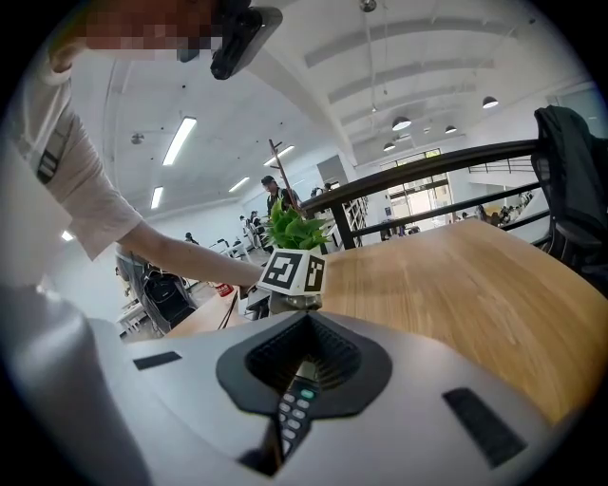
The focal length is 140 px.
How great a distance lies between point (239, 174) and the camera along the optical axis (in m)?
6.229

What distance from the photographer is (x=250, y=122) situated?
320.3 cm

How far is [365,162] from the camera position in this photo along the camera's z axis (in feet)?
21.735

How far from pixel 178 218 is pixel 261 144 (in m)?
4.510

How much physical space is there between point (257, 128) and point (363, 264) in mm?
5026

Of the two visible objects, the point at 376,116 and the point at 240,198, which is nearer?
the point at 376,116

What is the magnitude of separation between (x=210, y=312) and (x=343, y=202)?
0.779m

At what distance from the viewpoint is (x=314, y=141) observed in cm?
492.5

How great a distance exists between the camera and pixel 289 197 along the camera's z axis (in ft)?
6.919

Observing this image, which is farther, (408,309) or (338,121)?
(338,121)

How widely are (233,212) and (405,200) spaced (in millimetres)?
9561

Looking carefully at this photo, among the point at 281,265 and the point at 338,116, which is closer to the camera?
the point at 281,265

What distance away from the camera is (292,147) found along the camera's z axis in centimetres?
412.5

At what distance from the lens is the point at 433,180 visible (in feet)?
19.180

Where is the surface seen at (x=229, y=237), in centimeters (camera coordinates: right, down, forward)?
(-369.7, -20.1, 646.7)

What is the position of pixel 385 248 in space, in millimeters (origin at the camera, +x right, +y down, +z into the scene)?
(288, 23, 486)

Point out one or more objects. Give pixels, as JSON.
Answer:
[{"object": "dark chair", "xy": [569, 179]}]

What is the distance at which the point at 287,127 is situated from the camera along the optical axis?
413.2 centimetres
